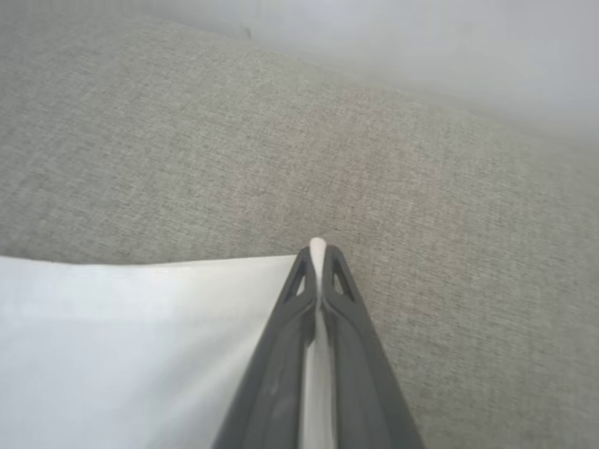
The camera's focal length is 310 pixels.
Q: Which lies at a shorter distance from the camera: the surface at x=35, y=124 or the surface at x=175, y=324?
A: The surface at x=175, y=324
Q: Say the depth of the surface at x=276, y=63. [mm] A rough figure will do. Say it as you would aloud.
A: One hundred fifty-nine millimetres
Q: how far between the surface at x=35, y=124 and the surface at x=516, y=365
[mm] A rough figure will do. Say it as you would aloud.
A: Two hundred seven millimetres
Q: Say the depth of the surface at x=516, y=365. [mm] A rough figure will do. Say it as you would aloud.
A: Ninety-two millimetres
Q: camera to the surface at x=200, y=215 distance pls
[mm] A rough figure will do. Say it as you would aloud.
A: One hundred sixteen millimetres
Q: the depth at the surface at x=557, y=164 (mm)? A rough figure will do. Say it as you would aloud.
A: One hundred thirty-four millimetres
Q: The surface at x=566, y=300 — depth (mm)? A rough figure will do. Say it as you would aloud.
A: One hundred two millimetres
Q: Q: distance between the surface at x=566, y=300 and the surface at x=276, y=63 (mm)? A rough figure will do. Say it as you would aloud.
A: One hundred sixty-six millimetres
